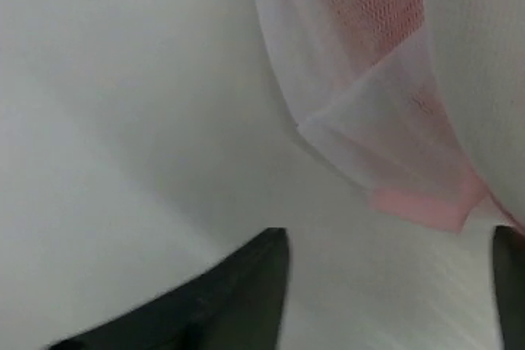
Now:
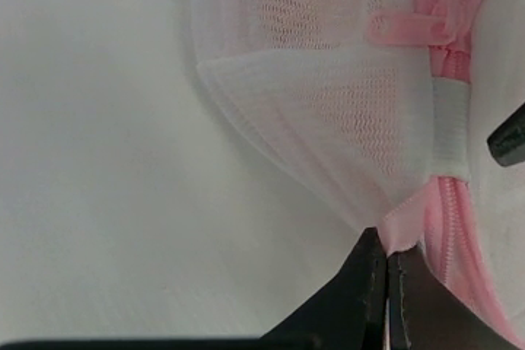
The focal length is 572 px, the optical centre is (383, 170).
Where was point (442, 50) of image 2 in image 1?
moved
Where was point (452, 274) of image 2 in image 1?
moved
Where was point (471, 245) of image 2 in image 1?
moved
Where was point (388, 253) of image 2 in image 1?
on the gripper
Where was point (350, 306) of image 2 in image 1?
on the gripper
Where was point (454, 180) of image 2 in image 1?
moved
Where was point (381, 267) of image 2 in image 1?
on the gripper
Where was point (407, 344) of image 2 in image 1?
on the gripper
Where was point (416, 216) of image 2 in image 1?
moved
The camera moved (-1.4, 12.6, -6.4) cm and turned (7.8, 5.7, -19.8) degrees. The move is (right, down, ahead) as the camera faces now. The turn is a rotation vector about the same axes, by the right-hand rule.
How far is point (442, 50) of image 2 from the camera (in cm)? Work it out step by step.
In image 1: it moved, so can't triangulate
Depth ≈ 13.8 cm
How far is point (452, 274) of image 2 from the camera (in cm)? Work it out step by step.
In image 1: it moved, so can't triangulate
Depth ≈ 13.4 cm
